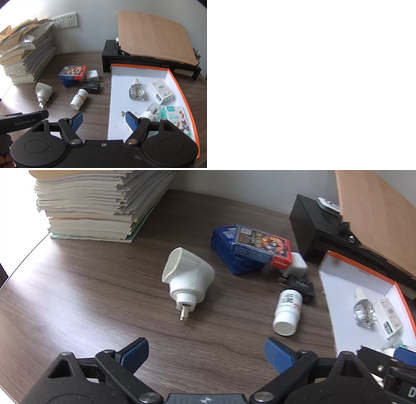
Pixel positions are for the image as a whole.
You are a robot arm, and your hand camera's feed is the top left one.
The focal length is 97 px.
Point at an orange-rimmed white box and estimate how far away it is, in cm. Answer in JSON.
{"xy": [172, 77], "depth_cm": 28.1}
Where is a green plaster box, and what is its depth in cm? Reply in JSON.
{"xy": [176, 119], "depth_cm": 18.6}
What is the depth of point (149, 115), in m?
0.185
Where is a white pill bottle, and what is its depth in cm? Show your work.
Pixel: (79, 99)
Endpoints: (73, 108), (85, 90)
Span in pixels = √((85 - 73)² + (108 - 90)²) = 22 px
Physical span ≈ 6.2 cm
Depth = focal length × physical span / span in pixels = 97 × 6.2 / 22 = 27.3 cm
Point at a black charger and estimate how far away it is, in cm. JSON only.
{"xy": [92, 87], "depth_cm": 29.5}
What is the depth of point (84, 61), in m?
0.452
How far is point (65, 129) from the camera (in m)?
0.070
